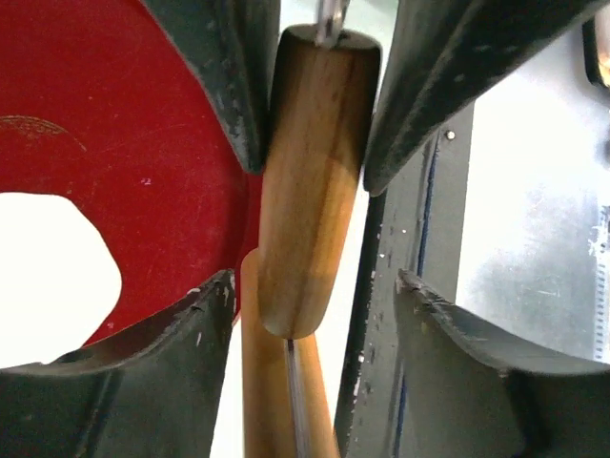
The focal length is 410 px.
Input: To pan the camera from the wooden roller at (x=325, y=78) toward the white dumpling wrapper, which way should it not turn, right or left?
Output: right
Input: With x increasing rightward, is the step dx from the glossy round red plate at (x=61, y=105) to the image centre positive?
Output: yes
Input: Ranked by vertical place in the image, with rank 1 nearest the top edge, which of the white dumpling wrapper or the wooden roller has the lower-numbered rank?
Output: the wooden roller
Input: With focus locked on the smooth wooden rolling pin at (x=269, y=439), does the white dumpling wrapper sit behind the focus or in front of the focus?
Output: behind the focus
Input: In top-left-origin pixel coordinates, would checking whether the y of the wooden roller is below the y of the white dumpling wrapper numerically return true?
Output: yes
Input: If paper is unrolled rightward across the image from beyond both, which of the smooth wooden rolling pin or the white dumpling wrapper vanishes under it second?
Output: the smooth wooden rolling pin
